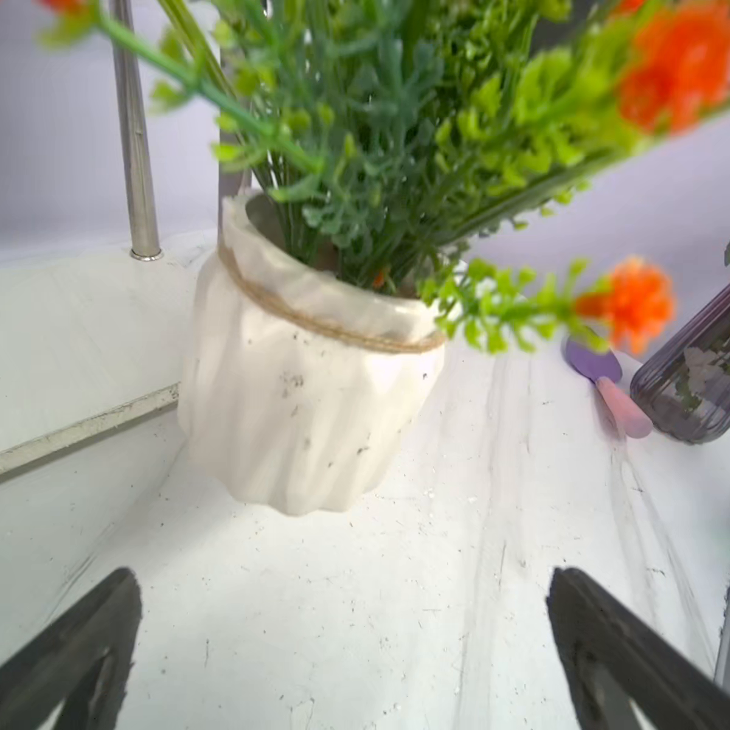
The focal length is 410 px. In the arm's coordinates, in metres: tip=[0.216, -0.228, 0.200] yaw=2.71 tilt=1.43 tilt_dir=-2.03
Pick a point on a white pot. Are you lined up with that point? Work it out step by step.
White pot: pixel (298, 406)
Going straight down, the gripper lands: below the picture
Gap right in the picture ~ -0.018 m
Gap up in the picture ~ 0.044 m
Picture right, in the arm's axes = (cos(yaw), sin(yaw)) = (cos(2.71), sin(2.71)) = (-0.908, 0.418)
Picture up, in the arm's axes = (-sin(yaw), cos(yaw)) = (-0.418, -0.908)
Move = gap right * picture right + gap up * picture up = -0.018 * (-0.908, 0.418) + 0.044 * (-0.418, -0.908) = (-0.002, -0.047) m
Goal = tip + move = (0.216, -0.228) + (-0.002, -0.047) = (0.214, -0.275) m
Distance to move = sqrt((-0.002)**2 + (-0.047)**2) = 0.047 m
Lined up (within 0.02 m)? 0.047 >= 0.02, so no
